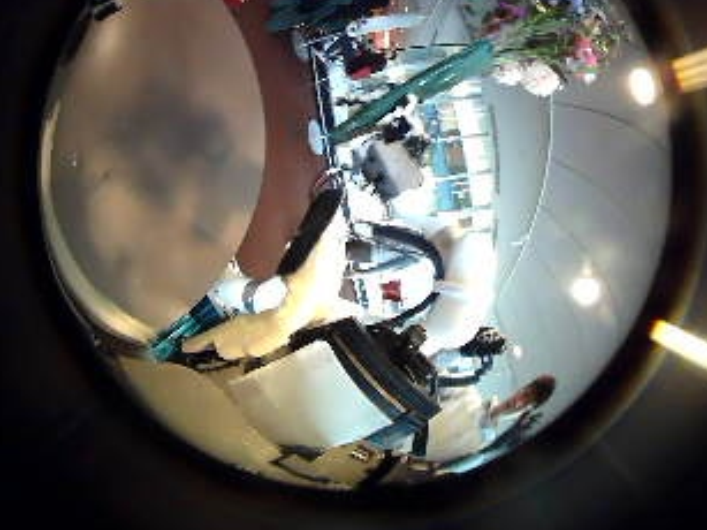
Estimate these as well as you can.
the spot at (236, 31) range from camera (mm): 117
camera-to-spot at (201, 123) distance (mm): 230
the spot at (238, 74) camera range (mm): 235
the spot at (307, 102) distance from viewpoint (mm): 1762
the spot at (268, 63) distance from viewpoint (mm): 843
